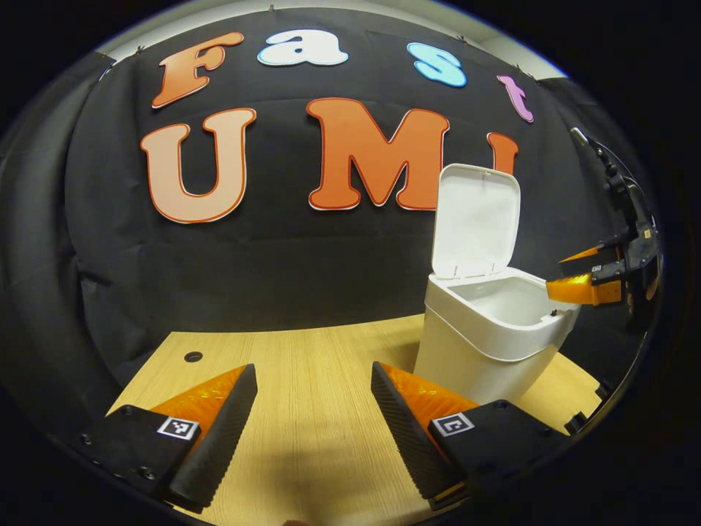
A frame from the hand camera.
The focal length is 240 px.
ok so the wooden tabletop at (x=310, y=351) and the spot at (x=288, y=96), which one is further away from the camera in this shot
1: the spot at (x=288, y=96)
2: the wooden tabletop at (x=310, y=351)
Answer:
2
What is the distance between the camera and the spot at (x=289, y=160)?
1: 11 in
2: 18 in
Answer:
2
What is the Euclidean distance between the wooden tabletop at (x=310, y=351) and the spot at (x=422, y=244)?
1: 17 in
2: 10 in
Answer:
1
Please report the distance between the lens and the spot at (x=415, y=102).
1: 17 in
2: 11 in
Answer:
1
From the camera, how far is the spot at (x=317, y=301)?
1: 24 in
2: 41 in
Answer:
1
